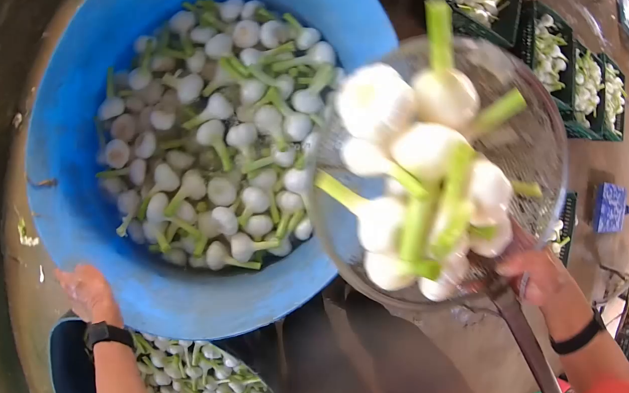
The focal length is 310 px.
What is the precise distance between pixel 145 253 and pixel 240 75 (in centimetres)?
40.2

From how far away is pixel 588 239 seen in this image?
53.60 inches

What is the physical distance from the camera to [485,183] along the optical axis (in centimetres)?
20.8

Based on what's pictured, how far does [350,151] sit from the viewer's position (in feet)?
0.84

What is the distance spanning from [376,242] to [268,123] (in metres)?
0.39

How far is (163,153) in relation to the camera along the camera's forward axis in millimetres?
548

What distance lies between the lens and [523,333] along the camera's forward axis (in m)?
0.28

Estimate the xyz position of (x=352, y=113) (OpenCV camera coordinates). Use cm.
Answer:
(2.6, -5.9, 21.6)

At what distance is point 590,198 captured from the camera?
1.35 metres

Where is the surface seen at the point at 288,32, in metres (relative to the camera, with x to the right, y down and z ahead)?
(-0.065, -0.326, 0.558)

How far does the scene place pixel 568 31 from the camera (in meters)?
0.94

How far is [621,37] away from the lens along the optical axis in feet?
4.44

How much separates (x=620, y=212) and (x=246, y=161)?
2357 mm

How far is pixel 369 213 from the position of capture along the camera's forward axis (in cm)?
24.6

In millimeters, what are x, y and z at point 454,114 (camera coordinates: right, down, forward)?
(110, -66, 222)

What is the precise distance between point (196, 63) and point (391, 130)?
480 mm
